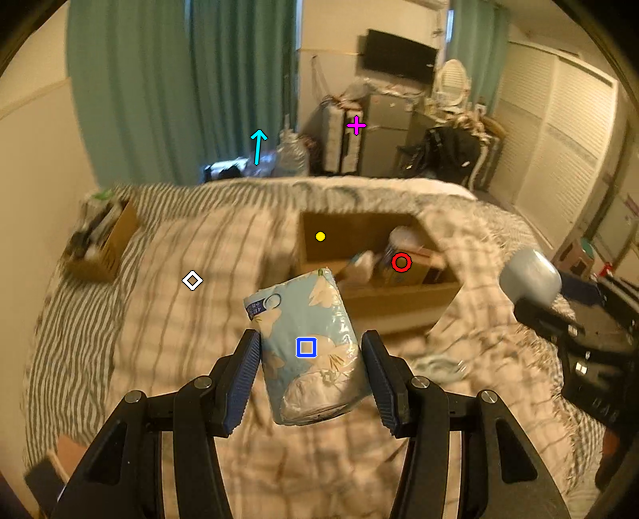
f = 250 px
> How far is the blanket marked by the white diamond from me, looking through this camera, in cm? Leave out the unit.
37.9
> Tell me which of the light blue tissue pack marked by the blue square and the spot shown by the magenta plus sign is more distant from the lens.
spot shown by the magenta plus sign
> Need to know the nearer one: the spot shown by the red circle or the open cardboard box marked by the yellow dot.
spot shown by the red circle
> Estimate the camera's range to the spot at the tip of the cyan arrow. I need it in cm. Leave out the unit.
204.7
